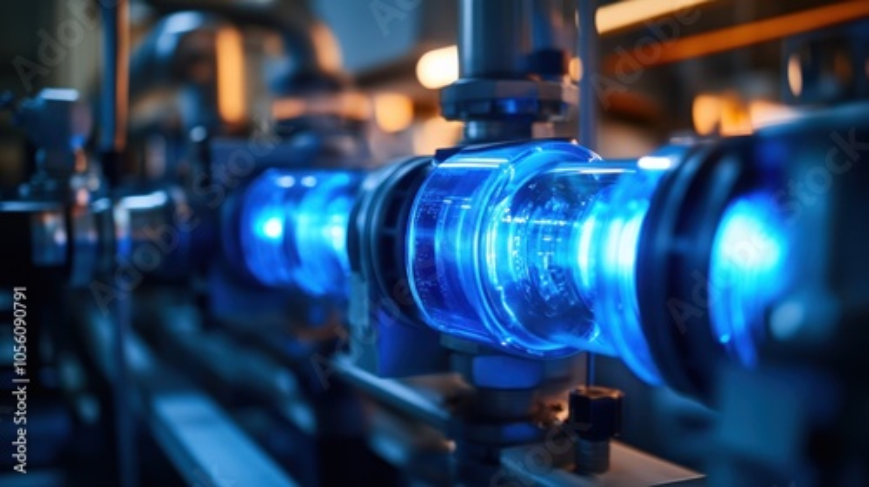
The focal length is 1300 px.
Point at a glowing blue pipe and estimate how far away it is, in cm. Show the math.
Position in the image: (553, 253)
Endpoints: (411, 228), (765, 294)
Size in pixels = √((765 - 411)² + (294 - 228)²) = 360 px
Physical size ≈ 25.0 cm
Distance = focal length × physical size / size in pixels = 1300 × 25.0 / 360 = 90.3 cm
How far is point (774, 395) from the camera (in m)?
0.703
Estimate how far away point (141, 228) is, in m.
1.294
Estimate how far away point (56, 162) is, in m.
1.240
